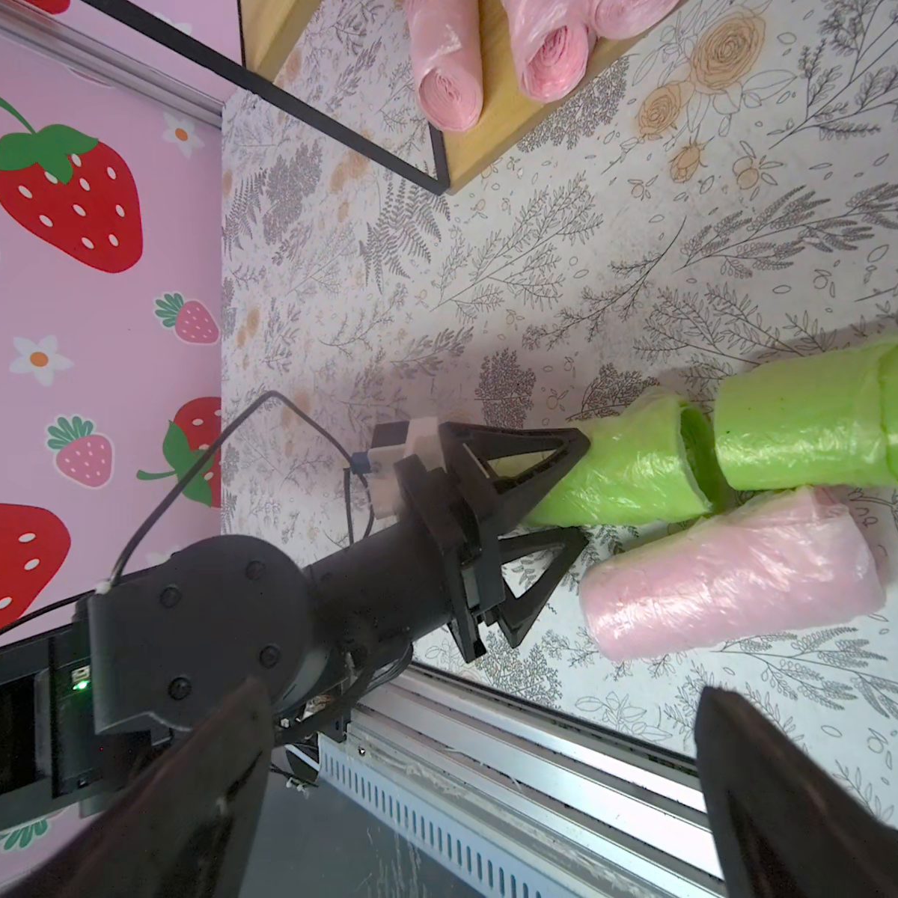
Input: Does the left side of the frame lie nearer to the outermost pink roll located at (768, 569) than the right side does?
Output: no
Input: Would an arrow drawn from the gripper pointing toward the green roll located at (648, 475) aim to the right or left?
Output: right
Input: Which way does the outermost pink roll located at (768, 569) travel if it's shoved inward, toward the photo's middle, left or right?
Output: left
